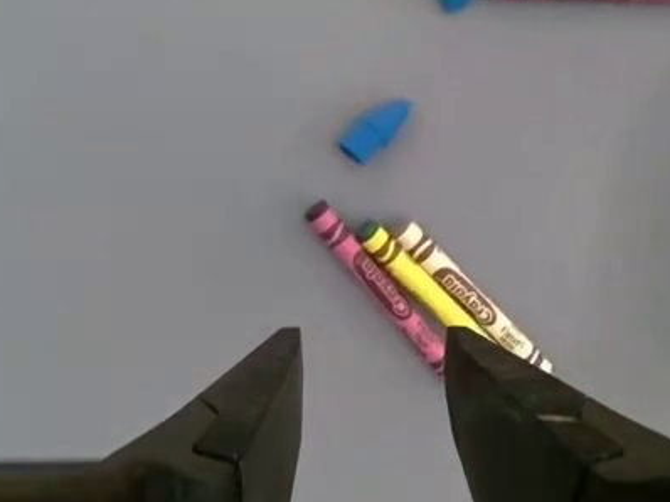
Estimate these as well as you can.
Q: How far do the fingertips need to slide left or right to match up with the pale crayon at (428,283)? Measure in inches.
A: Right 0.9 in.
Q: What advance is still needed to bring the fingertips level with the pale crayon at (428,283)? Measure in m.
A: Around 0.075 m.
